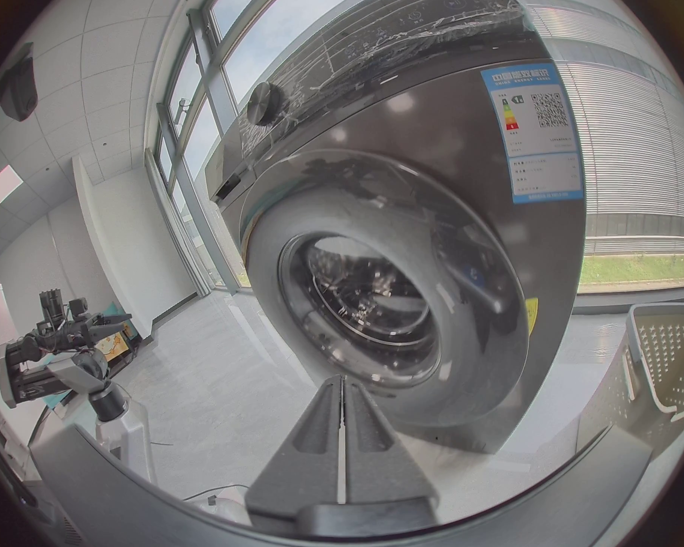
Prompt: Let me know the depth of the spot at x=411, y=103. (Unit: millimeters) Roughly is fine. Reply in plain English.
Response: Close to 129mm.

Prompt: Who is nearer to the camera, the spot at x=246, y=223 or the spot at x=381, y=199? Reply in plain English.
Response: Looks like the spot at x=381, y=199.

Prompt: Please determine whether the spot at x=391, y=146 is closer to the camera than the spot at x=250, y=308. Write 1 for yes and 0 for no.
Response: 1

